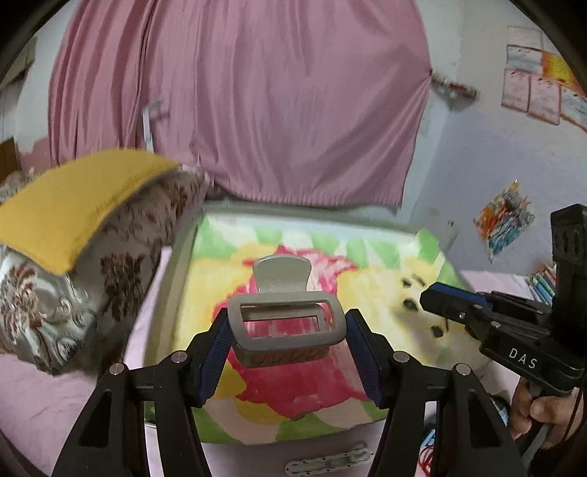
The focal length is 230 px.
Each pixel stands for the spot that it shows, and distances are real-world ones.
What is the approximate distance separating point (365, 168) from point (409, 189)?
1.341 ft

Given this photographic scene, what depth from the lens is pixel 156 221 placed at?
0.52 metres

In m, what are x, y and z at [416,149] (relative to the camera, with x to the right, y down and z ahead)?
(0.817, -0.686, 1.175)

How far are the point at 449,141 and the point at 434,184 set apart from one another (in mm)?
333

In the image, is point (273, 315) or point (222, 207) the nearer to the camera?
point (273, 315)

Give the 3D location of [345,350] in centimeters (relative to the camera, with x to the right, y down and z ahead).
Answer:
(4.6, 7.9, 17.4)

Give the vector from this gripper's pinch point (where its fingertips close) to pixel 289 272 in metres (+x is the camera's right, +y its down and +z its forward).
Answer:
(0.000, -0.025, 0.000)

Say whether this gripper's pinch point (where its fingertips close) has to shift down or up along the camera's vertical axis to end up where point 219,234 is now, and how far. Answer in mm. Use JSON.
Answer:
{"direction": "up", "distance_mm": 60}

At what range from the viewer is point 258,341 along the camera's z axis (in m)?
0.10

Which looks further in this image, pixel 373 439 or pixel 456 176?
pixel 456 176

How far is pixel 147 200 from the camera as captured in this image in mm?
524

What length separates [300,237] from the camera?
297mm

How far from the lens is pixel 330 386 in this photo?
0.14m

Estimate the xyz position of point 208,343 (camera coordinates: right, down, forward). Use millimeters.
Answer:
(-32, 35, 81)

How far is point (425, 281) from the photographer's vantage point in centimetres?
27.8

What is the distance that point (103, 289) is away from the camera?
1.033ft

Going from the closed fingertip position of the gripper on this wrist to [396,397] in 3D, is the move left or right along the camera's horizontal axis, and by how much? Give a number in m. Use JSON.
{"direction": "right", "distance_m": 0.033}

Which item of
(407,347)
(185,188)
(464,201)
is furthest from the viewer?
(464,201)

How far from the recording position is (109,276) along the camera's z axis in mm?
335

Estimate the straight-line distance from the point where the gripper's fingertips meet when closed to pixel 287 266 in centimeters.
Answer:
2.9

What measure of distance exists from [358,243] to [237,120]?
3.400 feet

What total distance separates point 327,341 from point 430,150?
1.60m

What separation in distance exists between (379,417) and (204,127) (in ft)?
4.26

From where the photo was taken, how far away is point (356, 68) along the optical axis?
0.83 metres

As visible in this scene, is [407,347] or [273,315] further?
[407,347]

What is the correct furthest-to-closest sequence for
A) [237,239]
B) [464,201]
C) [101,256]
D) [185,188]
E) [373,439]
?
[464,201]
[185,188]
[101,256]
[237,239]
[373,439]

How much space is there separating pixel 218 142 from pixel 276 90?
16.58 inches
